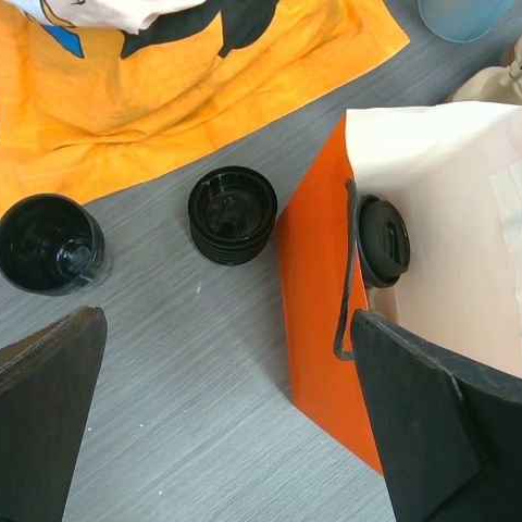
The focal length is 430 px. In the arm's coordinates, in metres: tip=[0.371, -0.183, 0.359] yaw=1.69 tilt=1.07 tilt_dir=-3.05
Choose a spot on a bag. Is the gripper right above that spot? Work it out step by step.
Bag: at (491, 288)
Where the gripper would land: (220, 338)
Gap right in the picture ≈ 0.198 m
Gap up in the picture ≈ 0.030 m
Picture right, in the arm's axes = (cos(yaw), sin(yaw)) = (cos(1.69), sin(1.69)) = (-0.119, 0.993)
Picture up, in the arm's axes = (-sin(yaw), cos(yaw)) = (-0.993, -0.119)
Move = gap right * picture right + gap up * picture up = 0.198 * (-0.119, 0.993) + 0.030 * (-0.993, -0.119) = (-0.053, 0.193) m
Target = tip + move = (0.371, -0.183) + (-0.053, 0.193) = (0.318, 0.010) m
Distance to move = sqrt((-0.053)^2 + 0.193^2) = 0.200 m
Lined up (within 0.02 m)? 0.200 >= 0.02, so no
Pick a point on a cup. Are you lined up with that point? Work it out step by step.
Cup: at (48, 245)
Where the gripper would land: (220, 338)
Gap right in the picture ≈ -0.176 m
Gap up in the picture ≈ 0.093 m
Picture right, in the arm's axes = (cos(yaw), sin(yaw)) = (cos(1.69), sin(1.69)) = (-0.119, 0.993)
Picture up, in the arm's axes = (-sin(yaw), cos(yaw)) = (-0.993, -0.119)
Move = gap right * picture right + gap up * picture up = -0.176 * (-0.119, 0.993) + 0.093 * (-0.993, -0.119) = (-0.071, -0.186) m
Target = tip + move = (0.371, -0.183) + (-0.071, -0.186) = (0.300, -0.369) m
Distance to move = sqrt((-0.071)^2 + (-0.186)^2) = 0.199 m
Lined up (within 0.02 m)? 0.199 >= 0.02, so no
